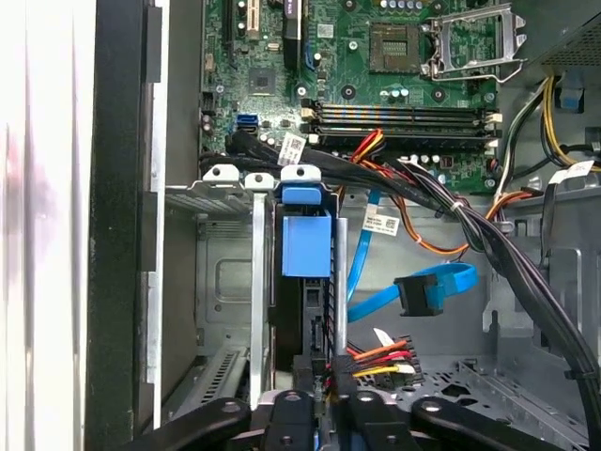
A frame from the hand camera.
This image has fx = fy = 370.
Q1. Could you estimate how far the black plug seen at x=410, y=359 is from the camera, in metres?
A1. Its depth is about 0.181 m.

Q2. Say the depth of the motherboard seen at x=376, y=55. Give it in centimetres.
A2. It's 30.6 cm away.

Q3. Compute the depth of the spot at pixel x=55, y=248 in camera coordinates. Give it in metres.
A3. The spot at pixel x=55, y=248 sits about 0.315 m away.

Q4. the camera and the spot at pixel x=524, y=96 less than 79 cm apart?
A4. Yes.

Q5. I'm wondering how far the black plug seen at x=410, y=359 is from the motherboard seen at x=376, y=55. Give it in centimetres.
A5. Around 24.1 cm.

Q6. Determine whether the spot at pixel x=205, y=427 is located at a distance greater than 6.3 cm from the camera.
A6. Yes.

